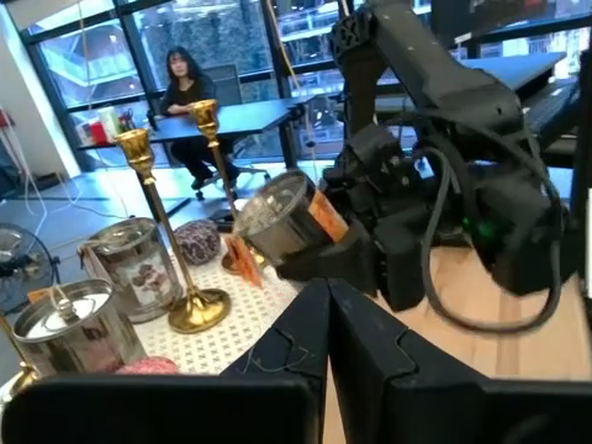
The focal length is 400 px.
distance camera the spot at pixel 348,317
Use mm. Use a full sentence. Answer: Along the camera's viewing axis, the spot at pixel 348,317 is 81 mm out.
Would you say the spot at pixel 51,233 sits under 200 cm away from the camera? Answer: no
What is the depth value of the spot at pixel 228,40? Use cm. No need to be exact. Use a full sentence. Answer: Seen from the camera, the spot at pixel 228,40 lies at a depth of 368 cm.
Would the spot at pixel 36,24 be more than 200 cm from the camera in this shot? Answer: yes
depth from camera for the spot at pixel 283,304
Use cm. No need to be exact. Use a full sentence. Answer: The spot at pixel 283,304 is at a depth of 41 cm.
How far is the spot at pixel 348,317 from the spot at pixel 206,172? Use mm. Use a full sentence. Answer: The straight-line distance between the spot at pixel 348,317 and the spot at pixel 206,172 is 3578 mm.
